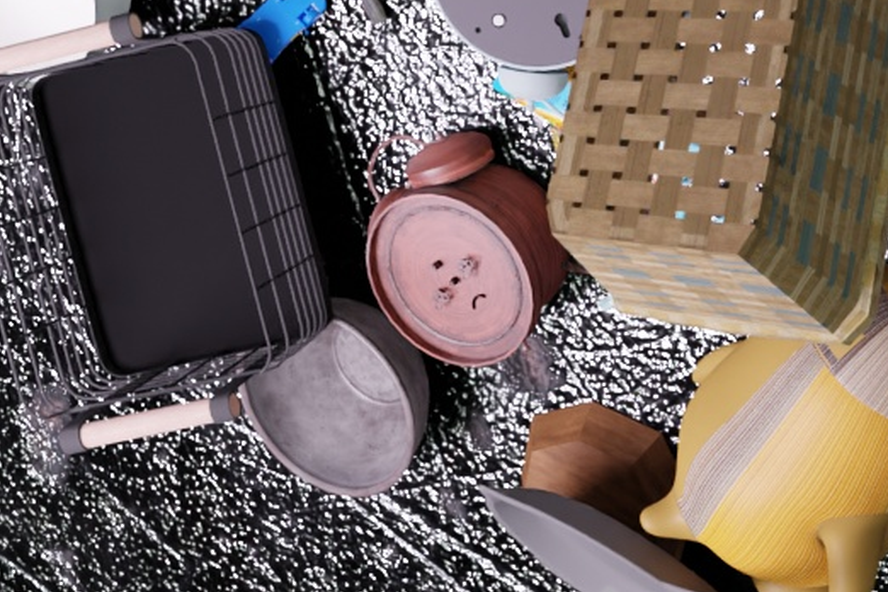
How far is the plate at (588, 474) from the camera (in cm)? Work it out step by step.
Endpoints: (529, 433), (671, 487)
Real span: about 10.1 cm
Apparent span = sqrt((671 - 529)^2 + (487 - 433)^2) = 152 px
Focal length: about 1560 px
Distance from the camera = focal length * real span / apparent span = 1560 * 10.1 / 152 = 103.7 cm
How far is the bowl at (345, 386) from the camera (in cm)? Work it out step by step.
Endpoints: (283, 466), (411, 346)
Real span: about 12.1 cm
Apparent span = sqrt((411 - 283)^2 + (466 - 346)^2) = 175 px
Distance from the camera = focal length * real span / apparent span = 1560 * 12.1 / 175 = 107.9 cm
